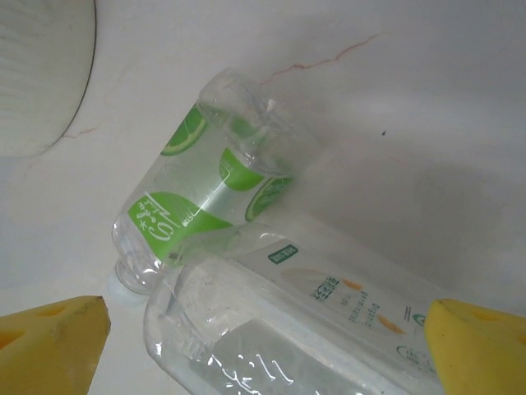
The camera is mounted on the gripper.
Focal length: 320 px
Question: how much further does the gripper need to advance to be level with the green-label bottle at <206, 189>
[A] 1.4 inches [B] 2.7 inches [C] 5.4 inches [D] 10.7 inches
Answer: B

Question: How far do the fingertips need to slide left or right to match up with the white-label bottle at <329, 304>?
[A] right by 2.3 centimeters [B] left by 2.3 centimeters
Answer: A

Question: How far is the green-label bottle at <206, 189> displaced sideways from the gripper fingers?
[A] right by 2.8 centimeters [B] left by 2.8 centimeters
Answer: B

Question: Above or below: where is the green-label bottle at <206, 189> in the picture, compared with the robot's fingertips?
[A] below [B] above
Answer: B

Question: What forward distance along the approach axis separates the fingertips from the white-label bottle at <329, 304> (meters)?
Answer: 0.018 meters

